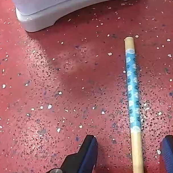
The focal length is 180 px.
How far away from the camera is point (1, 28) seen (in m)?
0.206

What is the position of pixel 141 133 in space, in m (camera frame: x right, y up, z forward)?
(0.040, -0.035, 0.121)

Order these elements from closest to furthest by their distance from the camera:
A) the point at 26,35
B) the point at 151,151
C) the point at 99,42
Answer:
the point at 151,151 < the point at 99,42 < the point at 26,35

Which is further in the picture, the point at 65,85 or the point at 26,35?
the point at 26,35

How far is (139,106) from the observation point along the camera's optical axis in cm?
12.6

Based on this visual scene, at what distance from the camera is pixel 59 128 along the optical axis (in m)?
0.138

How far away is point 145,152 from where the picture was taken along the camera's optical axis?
4.55 inches

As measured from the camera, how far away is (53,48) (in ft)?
0.557

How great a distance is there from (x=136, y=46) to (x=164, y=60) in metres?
0.028

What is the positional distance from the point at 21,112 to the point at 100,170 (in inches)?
3.32

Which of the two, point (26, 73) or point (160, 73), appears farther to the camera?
point (26, 73)

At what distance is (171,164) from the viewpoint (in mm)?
85

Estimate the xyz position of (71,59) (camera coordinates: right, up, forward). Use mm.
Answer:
(-14, 24, 160)

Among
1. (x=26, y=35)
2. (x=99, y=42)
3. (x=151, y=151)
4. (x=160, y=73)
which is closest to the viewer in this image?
(x=151, y=151)

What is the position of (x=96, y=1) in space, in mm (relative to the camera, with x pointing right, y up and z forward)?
(6, 87, 168)

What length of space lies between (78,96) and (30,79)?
5.3 cm

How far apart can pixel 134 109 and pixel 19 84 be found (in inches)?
4.30

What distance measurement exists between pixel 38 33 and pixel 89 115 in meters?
0.109

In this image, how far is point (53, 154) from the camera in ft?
0.428

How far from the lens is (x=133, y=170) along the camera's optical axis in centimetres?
11.1

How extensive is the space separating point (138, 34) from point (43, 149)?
0.429ft

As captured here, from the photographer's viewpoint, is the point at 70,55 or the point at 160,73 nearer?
the point at 160,73

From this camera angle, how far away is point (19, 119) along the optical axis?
0.149 meters
